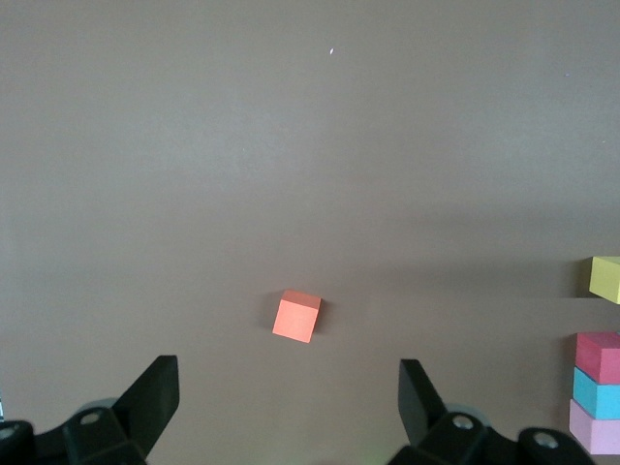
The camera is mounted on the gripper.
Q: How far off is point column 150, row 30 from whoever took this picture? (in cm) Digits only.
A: 60.1
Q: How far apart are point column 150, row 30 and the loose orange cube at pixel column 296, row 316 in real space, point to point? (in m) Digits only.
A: 0.517
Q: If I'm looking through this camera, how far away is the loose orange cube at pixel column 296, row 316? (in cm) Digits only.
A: 59.9
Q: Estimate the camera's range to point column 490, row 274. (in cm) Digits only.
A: 62.1
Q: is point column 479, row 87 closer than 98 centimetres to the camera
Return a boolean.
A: True
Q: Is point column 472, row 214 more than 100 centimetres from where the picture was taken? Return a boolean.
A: False
